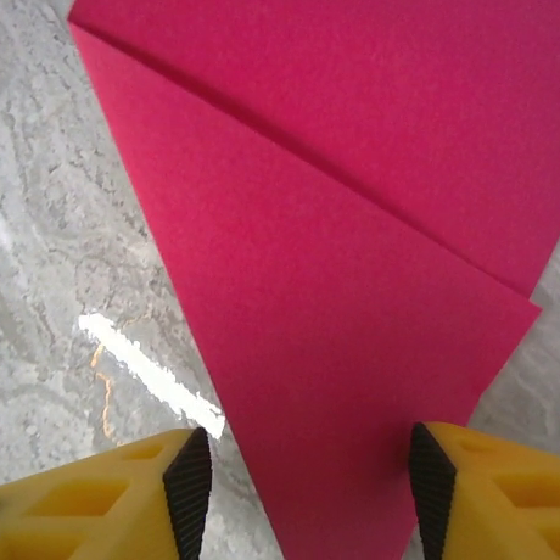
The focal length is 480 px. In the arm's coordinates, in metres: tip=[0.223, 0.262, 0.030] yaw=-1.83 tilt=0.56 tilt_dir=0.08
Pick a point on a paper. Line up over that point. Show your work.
Paper: at (401, 158)
Spot straight below the gripper: (320, 433)
Error right in the picture ≈ 0.020 m
Error up in the picture ≈ 0.059 m
Picture right, in the arm's axes = (cos(yaw), sin(yaw)) = (cos(-1.83), sin(-1.83)) = (-0.256, -0.967)
Picture up, in the arm's axes = (-sin(yaw), cos(yaw)) = (0.967, -0.256)
Move = error right × picture right + error up × picture up = 0.020 × (-0.256, -0.967) + 0.059 × (0.967, -0.256) = (0.052, -0.034) m
New position = tip + move = (0.223, 0.262) + (0.052, -0.034) = (0.275, 0.228) m
Distance to move = √(0.052² + (-0.034)²) = 0.062 m
Lined up already (within 0.02 m)? 0.062 ≥ 0.02, so no
